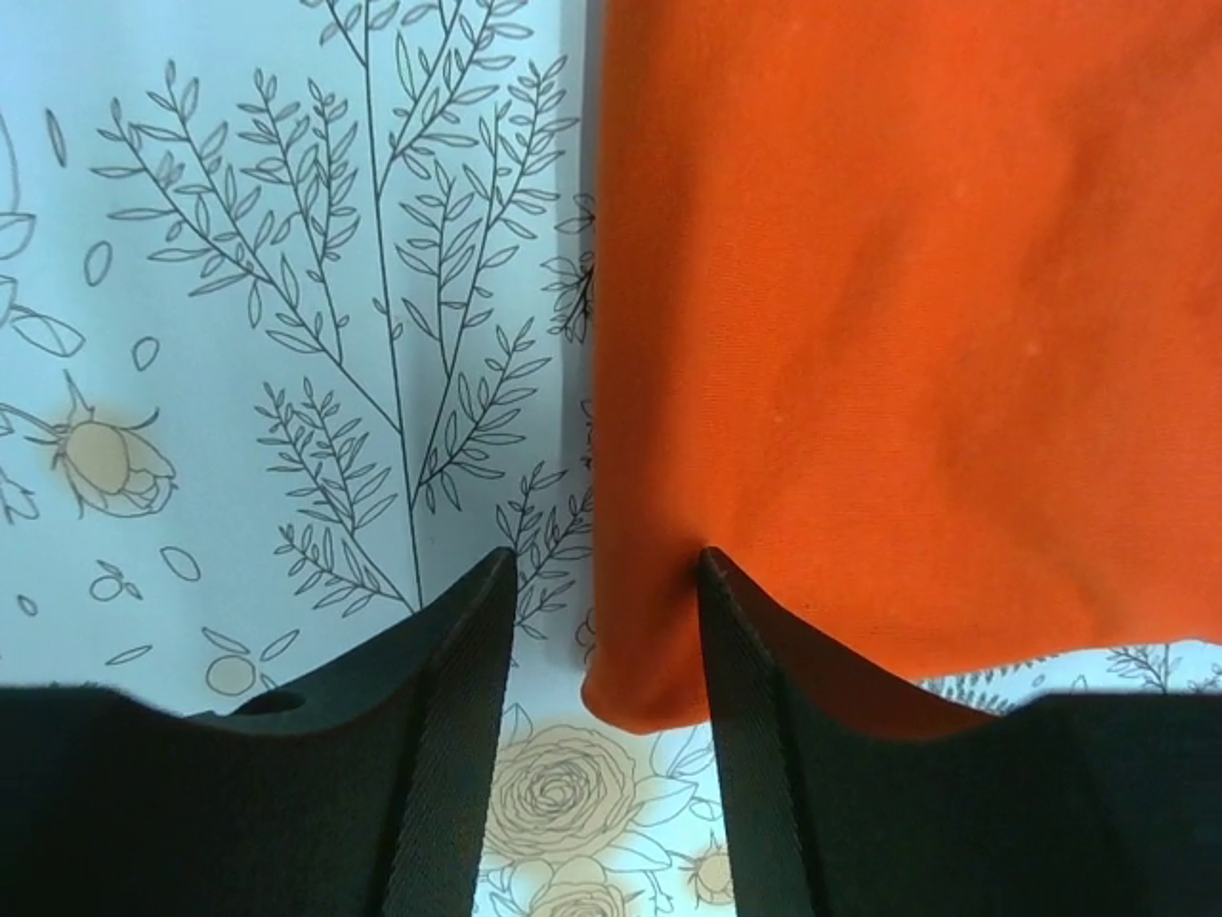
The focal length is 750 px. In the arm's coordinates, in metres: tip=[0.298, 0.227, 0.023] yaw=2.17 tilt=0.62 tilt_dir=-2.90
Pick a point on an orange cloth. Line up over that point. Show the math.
Orange cloth: pixel (909, 333)
Where the gripper would land: (604, 563)
Error right in the picture ≈ 0.059 m
Error up in the picture ≈ 0.044 m
Picture right, in the arm's axes = (cos(yaw), sin(yaw)) = (cos(2.17), sin(2.17)) = (-0.564, 0.826)
Picture up, in the arm's axes = (-sin(yaw), cos(yaw)) = (-0.826, -0.564)
Move = error right × picture right + error up × picture up = 0.059 × (-0.564, 0.826) + 0.044 × (-0.826, -0.564) = (-0.070, 0.024) m
New position = tip + move = (0.298, 0.227) + (-0.070, 0.024) = (0.228, 0.251) m
Distance to move = √((-0.070)² + 0.024²) = 0.074 m
Already lined up (within 0.02 m)? 0.074 ≥ 0.02, so no
